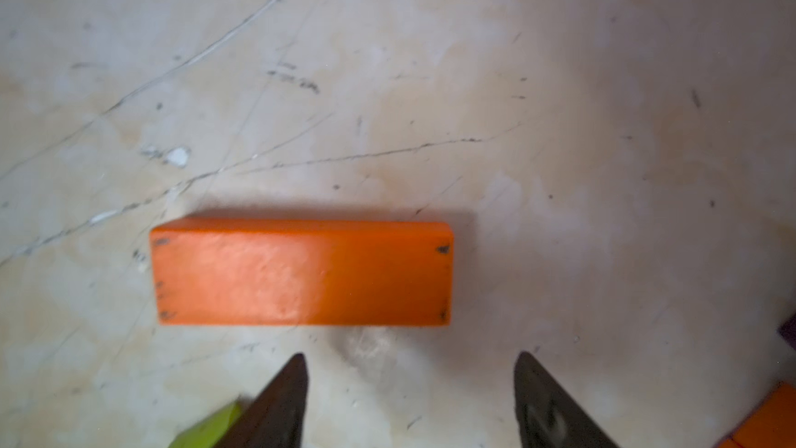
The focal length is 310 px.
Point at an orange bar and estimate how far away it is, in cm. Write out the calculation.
Pixel: (238, 272)
Edges: (153, 270), (452, 273)
Size in pixels = sqrt((452 - 153)^2 + (273 - 270)^2) = 299 px
Actual size: about 8.8 cm
Depth = focal length * actual size / size in pixels = 310 * 8.8 / 299 = 9.1 cm
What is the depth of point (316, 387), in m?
0.11
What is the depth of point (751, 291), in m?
0.11
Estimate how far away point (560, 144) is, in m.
0.10
